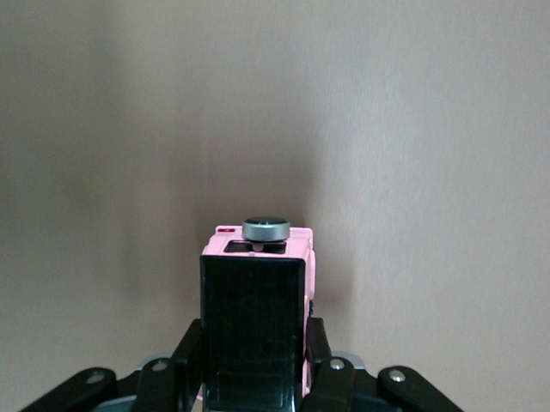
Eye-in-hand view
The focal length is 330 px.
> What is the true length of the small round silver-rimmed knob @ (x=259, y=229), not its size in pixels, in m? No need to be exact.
0.02m
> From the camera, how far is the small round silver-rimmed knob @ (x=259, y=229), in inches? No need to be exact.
5in
